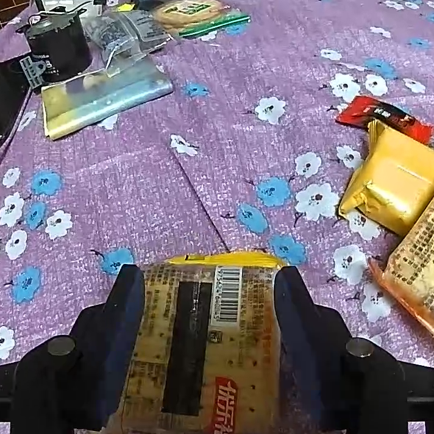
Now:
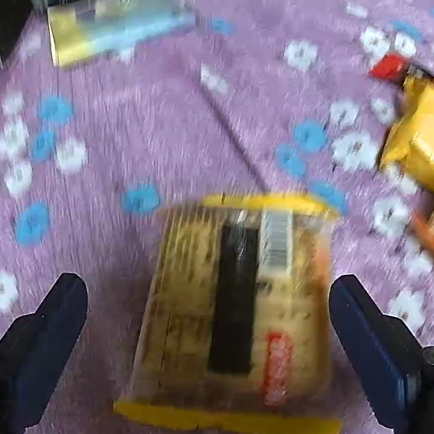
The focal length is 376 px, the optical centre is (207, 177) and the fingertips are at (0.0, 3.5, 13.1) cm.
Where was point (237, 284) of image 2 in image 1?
[191, 335]
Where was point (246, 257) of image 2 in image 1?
[200, 311]
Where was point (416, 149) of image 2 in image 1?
[372, 194]
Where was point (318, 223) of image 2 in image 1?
[268, 276]
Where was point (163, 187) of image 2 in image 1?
[137, 249]
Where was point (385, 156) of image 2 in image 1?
[344, 205]
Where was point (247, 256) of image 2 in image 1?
[200, 310]
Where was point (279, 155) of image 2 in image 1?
[241, 212]
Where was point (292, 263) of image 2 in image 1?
[242, 314]
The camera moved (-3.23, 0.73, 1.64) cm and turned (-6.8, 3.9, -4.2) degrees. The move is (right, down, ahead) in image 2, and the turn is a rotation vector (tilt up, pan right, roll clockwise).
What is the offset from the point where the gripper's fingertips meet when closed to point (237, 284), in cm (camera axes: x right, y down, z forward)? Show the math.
In image 1: (191, 335)
Lens distortion: significant, but it mostly cancels in the depth
Corrected for the turn = (191, 335) rotated by (6.8, -3.9, 4.2) degrees = (157, 283)
Shift in x = 157 - 237 = -80 px
Pixels from centre = 157 - 207 = -50 px
Depth = (focal length * move right - pixels from centre * move ahead) / shift = (376 * (-3.23) - (-50) * 1.64) / (-80) = (-1214.48 - (-82)) / (-80) = -1132.48 / (-80) = 14.2 cm
Right of the camera = (x - centre x) * depth / focal length = (237 - 207) * 14.2 / 376 = 1.1 cm
Down from the camera = (y - centre y) * depth / focal length = (284 - 177) * 14.2 / 376 = 4.0 cm
Offset = (right, down, depth) - fingertips = (1.1, 4.0, 14.2) - (0.0, 3.5, 13.1) = (1.1, 0.5, 1.1) cm
Between the fingers? maybe
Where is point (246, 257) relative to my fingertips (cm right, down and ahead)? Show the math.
In image 1: (200, 311)
Lens distortion: small
Corrected for the turn = (200, 311) rotated by (6.8, -3.9, 4.2) degrees = (167, 261)
Shift in x = 167 - 246 = -79 px
Pixels from centre = 167 - 207 = -40 px
Depth = (focal length * move right - pixels from centre * move ahead) / shift = (376 * (-3.23) - (-40) * 1.64) / (-79) = (-1214.48 - (-65.6)) / (-79) = -1148.88 / (-79) = 14.5 cm
Right of the camera = (x - centre x) * depth / focal length = (246 - 207) * 14.5 / 376 = 1.5 cm
Down from the camera = (y - centre y) * depth / focal length = (257 - 177) * 14.5 / 376 = 3.1 cm
Offset = (right, down, depth) - fingertips = (1.5, 3.1, 14.5) - (0.0, 3.5, 13.1) = (1.5, -0.4, 1.4) cm
Between the fingers? maybe
